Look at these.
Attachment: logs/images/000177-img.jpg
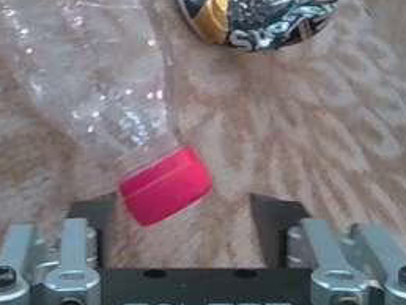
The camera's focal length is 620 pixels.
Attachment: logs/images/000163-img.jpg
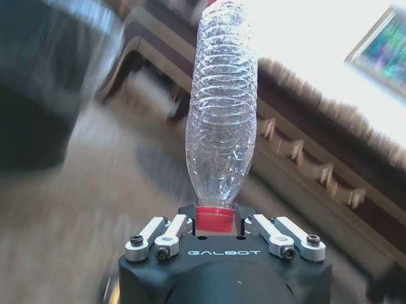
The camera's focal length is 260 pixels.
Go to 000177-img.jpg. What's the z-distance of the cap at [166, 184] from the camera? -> 8.1 inches
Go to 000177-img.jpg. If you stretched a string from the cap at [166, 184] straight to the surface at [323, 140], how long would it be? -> 8.0 inches
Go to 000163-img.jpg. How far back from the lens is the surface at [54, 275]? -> 14.3 inches
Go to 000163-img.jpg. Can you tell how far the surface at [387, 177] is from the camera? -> 27.1 inches
